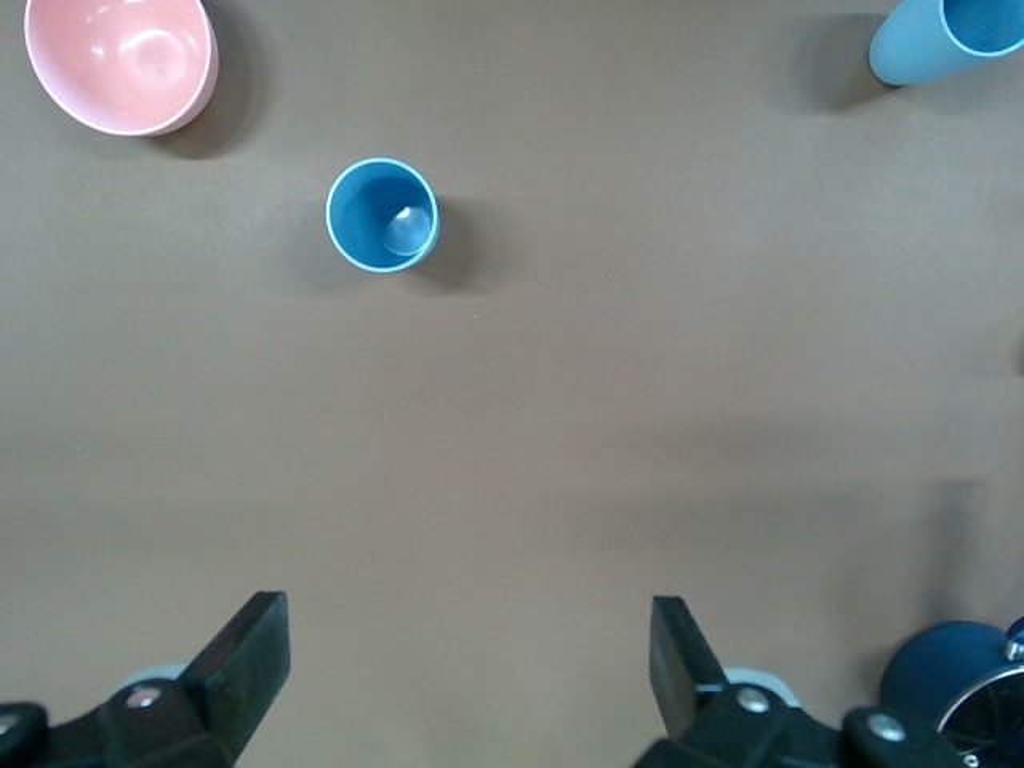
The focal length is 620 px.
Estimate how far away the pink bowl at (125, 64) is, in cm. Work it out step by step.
True span ≈ 13.4 cm
Opposite edges: (34, 68), (216, 68)
Apparent span = 216 − 34 = 182 px
Distance = focal length × true span / apparent span = 620 × 13.4 / 182 = 45.6 cm
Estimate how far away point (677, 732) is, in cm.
11.7
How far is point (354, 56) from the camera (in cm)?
51.2
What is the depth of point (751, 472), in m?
0.58
